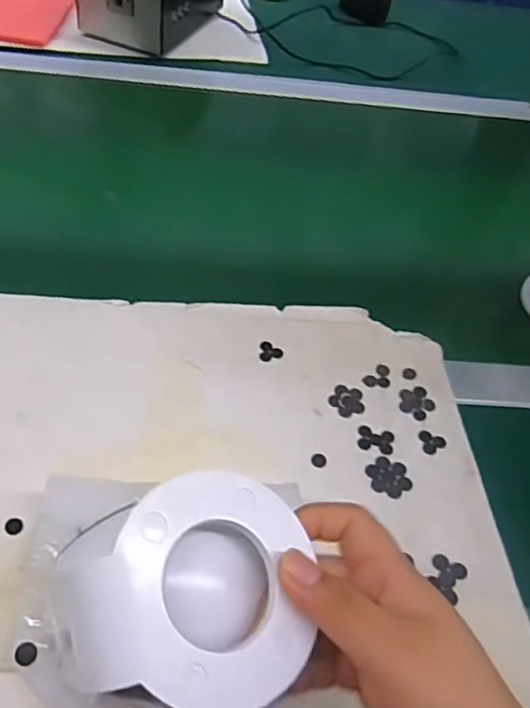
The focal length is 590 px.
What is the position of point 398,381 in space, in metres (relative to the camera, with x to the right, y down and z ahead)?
(0.100, 0.021, 0.458)

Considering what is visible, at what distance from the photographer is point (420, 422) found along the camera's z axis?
0.438 m

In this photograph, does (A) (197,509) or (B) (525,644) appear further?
(B) (525,644)

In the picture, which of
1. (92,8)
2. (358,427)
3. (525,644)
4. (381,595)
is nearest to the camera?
(381,595)

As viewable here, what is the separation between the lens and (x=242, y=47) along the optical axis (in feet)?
2.552

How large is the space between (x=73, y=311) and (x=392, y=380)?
0.250 metres

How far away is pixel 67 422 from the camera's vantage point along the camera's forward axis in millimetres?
388

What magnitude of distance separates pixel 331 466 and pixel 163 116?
1.061 m

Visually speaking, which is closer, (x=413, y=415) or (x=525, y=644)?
(x=525, y=644)

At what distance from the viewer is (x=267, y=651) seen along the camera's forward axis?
220 mm

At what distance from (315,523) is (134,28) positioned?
0.693m

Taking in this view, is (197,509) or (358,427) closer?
(197,509)

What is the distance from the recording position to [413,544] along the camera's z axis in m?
0.377

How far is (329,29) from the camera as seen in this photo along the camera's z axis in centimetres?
81.9

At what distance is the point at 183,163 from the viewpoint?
1.298 metres

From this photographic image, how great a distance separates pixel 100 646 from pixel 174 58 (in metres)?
0.732

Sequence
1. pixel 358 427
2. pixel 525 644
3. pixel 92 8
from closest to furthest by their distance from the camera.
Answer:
pixel 525 644 < pixel 358 427 < pixel 92 8

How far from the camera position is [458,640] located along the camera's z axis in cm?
22.0

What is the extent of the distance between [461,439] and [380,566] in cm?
21.8

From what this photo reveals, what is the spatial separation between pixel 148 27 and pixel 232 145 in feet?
1.837

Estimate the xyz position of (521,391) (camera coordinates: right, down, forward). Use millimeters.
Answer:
(265, 39, 642)

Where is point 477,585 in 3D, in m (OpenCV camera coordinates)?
(0.127, 0.140, 0.369)

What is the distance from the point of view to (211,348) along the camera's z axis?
17.64 inches
